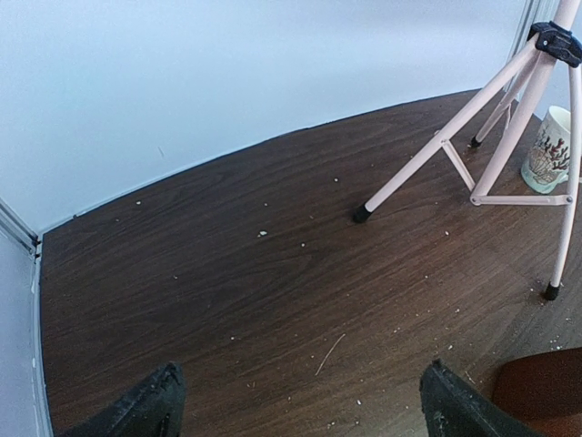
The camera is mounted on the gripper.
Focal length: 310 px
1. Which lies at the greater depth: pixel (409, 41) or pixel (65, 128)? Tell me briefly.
Checking pixel (409, 41) against pixel (65, 128), the farther from the camera turns out to be pixel (409, 41).
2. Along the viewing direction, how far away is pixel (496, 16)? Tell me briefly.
Pixel (496, 16) is at a depth of 19.2 in.
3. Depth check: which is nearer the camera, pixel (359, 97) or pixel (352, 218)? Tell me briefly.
Between pixel (359, 97) and pixel (352, 218), the lens is nearest to pixel (352, 218).
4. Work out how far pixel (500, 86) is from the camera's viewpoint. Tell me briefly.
In camera coordinates, pixel (500, 86) has a depth of 9.1 in.
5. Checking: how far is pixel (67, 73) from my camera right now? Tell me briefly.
In camera coordinates, pixel (67, 73) has a depth of 11.2 in.
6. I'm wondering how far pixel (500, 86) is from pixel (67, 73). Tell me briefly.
The straight-line distance between pixel (67, 73) and pixel (500, 86) is 19.8 in.
